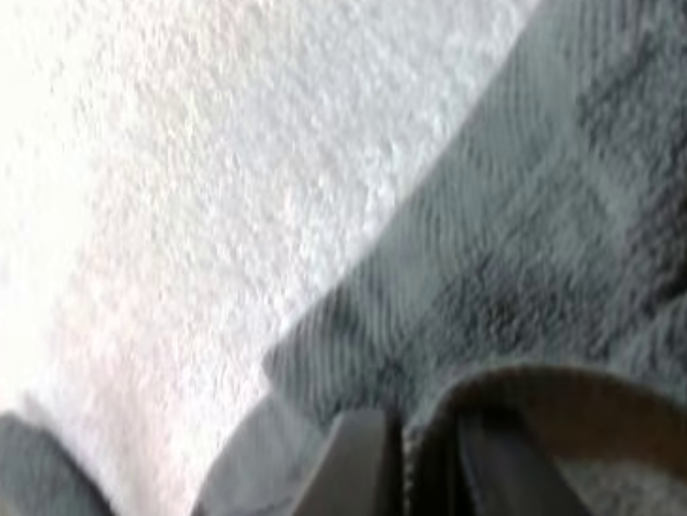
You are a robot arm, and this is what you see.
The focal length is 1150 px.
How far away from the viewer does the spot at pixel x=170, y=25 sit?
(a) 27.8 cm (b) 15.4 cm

a

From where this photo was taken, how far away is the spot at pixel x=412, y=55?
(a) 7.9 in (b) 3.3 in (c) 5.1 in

a

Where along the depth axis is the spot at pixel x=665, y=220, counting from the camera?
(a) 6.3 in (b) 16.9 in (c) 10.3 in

a

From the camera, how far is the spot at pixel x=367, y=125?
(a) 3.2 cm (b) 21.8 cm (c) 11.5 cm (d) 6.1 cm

b

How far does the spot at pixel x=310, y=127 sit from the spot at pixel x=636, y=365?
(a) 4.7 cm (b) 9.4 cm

b

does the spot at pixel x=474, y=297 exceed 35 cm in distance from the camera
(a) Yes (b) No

b

